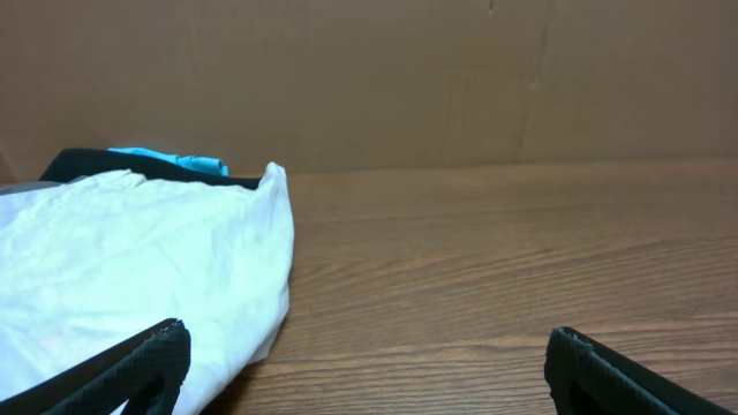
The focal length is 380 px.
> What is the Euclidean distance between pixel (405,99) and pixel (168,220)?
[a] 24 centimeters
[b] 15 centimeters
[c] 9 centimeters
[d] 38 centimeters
d
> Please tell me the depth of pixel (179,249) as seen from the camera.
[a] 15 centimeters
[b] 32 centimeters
b
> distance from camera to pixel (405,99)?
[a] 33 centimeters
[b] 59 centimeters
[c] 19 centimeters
b
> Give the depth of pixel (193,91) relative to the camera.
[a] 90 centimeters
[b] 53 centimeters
b
